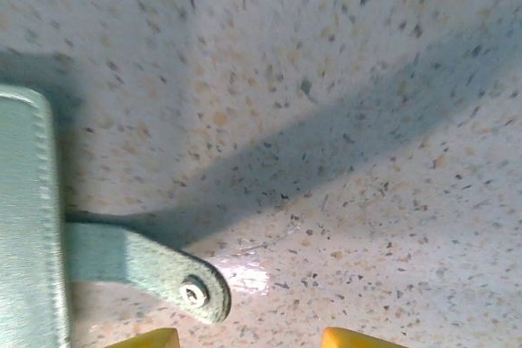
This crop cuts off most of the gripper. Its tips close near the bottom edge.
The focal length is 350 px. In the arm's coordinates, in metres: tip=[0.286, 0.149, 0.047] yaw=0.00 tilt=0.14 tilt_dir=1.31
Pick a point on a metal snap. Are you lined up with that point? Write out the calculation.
Metal snap: pixel (193, 291)
Spot straight below the gripper: (246, 281)
Offset right in the image ≈ -0.019 m
Offset up in the image ≈ -0.001 m
Image right, in the arm's axes = (cos(yaw), sin(yaw)) = (cos(0.00), sin(0.00)) = (1.000, 0.000)
Image up, in the arm's axes = (-sin(yaw), cos(yaw)) = (0.000, 1.000)
Move = offset right × image right + offset up × image up = -0.019 × (1.000, 0.000) + (-0.001) × (0.000, 1.000) = (-0.019, -0.001) m
New position = tip + move = (0.286, 0.149) + (-0.019, -0.001) = (0.267, 0.148) m
Length of the move = √((-0.019)² + (-0.001)²) = 0.019 m
Lined up (within 0.02 m)? 0.019 < 0.02, so yes
